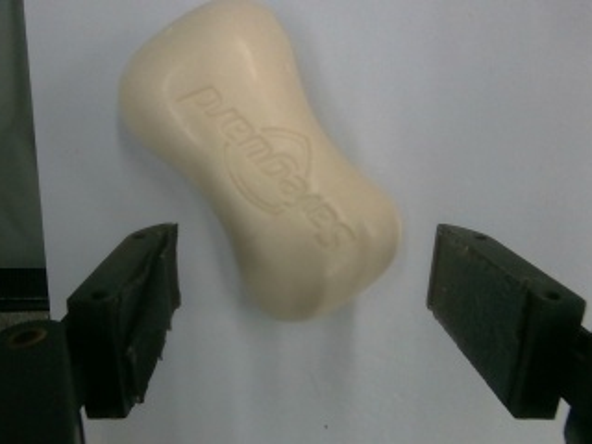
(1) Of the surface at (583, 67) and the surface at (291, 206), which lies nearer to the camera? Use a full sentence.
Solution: Weighing the surface at (583, 67) against the surface at (291, 206) for camera distance, the nearer is the surface at (291, 206).
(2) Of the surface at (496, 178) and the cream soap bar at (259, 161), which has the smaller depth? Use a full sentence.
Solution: When the surface at (496, 178) and the cream soap bar at (259, 161) are compared by distance to the camera, the closer is the cream soap bar at (259, 161).
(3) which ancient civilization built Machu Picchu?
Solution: The Inca built Machu Picchu in the 15th century.
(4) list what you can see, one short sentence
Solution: A cream soap bar, a white surface and two dark gripper jaws.
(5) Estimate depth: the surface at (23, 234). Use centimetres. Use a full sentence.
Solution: In camera coordinates, the surface at (23, 234) has a depth of 19.4 centimeters.
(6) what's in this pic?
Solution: A cream bar of soap with embossed lettering lies on a white surface, with two dark gripper jaws near the bottom of the view.
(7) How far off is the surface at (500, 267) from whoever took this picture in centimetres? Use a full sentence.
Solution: The range from the camera to the surface at (500, 267) is 7.9 centimeters.
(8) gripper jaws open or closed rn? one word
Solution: Open
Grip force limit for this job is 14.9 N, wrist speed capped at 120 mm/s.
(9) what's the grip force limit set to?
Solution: 14.9 N
